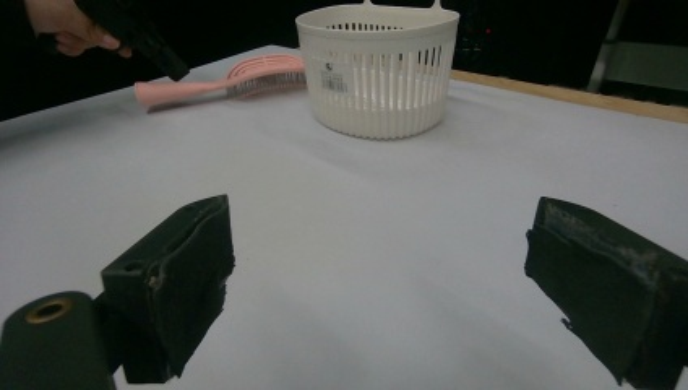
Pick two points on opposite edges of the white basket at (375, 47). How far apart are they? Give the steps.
Physical size ≈ 13.7 cm
Opposite edges: (305, 69), (450, 69)
Size in the image = 450 − 305 = 145 px
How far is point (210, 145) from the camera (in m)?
0.362
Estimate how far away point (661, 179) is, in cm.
26.7
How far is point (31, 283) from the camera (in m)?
0.224
